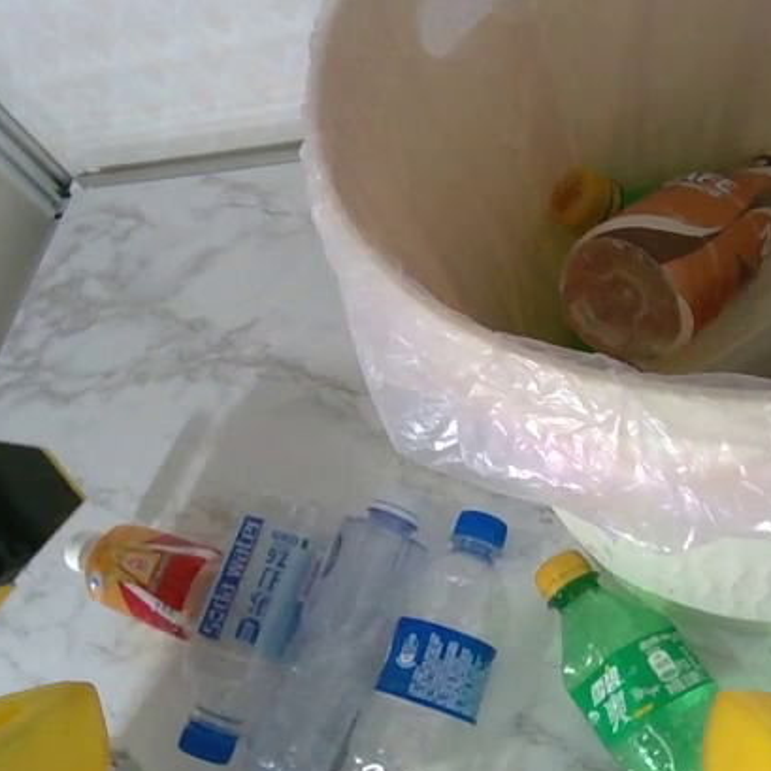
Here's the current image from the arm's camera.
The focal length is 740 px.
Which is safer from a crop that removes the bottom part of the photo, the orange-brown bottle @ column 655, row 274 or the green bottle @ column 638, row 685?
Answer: the orange-brown bottle
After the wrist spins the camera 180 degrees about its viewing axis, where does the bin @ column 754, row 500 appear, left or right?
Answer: left
